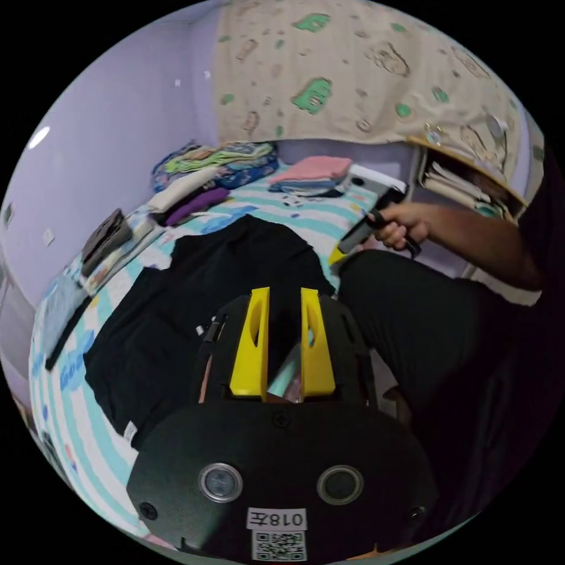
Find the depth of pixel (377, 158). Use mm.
~839mm.
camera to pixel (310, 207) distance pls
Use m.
~0.707m.
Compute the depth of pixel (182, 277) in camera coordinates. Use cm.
~39.9cm.
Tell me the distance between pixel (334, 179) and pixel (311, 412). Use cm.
~90.3cm.
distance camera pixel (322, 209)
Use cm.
~67.4cm.
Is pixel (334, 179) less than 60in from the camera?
Yep.
